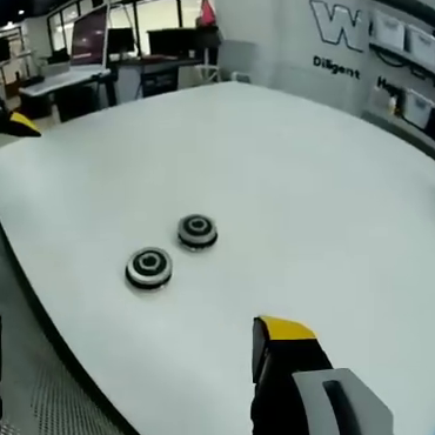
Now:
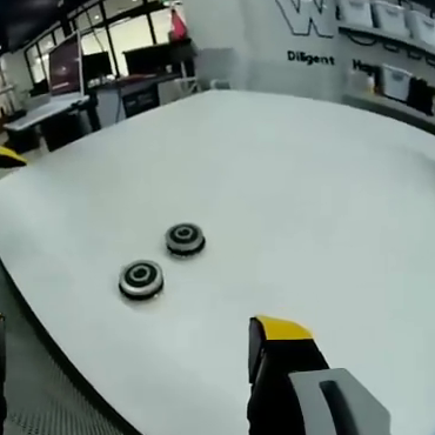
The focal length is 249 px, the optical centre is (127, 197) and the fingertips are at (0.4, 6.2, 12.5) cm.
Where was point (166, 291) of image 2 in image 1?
[174, 282]
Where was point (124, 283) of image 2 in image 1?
[131, 270]
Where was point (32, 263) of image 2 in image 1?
[35, 236]
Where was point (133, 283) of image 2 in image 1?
[141, 271]
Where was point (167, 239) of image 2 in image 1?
[180, 228]
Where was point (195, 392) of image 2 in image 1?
[192, 391]
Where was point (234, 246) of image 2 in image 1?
[245, 244]
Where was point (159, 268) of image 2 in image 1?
[168, 258]
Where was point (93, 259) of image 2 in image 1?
[98, 240]
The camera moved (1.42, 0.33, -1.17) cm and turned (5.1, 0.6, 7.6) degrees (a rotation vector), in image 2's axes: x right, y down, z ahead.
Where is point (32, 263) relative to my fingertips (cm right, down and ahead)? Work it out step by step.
Same point in image 1: (35, 236)
Lens distortion: too large to triangulate
Depth by eye ≈ 29.3 cm
Right of the camera ≈ -12.1 cm
Down from the camera ≈ 8.5 cm
From the fingertips = (right, down, depth) - fingertips = (-12.1, 8.5, 29.3) - (0.4, 6.2, 12.5) = (-12.5, 2.3, 16.8) cm
Between the fingers? no
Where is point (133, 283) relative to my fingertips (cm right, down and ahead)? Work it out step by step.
Same point in image 1: (141, 271)
Lens distortion: small
Without the rotation = (141, 271) rotated by (-5.1, -0.6, -7.6) degrees = (150, 293)
Parallax in x = 150 - 133 = 17 px
Pixels from centre = 150 - 127 = 23 px
Depth = (focal length * move right - pixels from centre * move ahead) / parallax = (249 * 1.42 - 23 * (-1.17)) / 17 = (353.58 - (-26.91)) / 17 = 380.49 / 17 = 22.4 cm
Right of the camera ≈ 0.6 cm
Down from the camera ≈ 8.1 cm
From the fingertips = (right, down, depth) - fingertips = (0.6, 8.1, 22.4) - (0.4, 6.2, 12.5) = (0.2, 1.9, 9.9) cm
Between the fingers? no
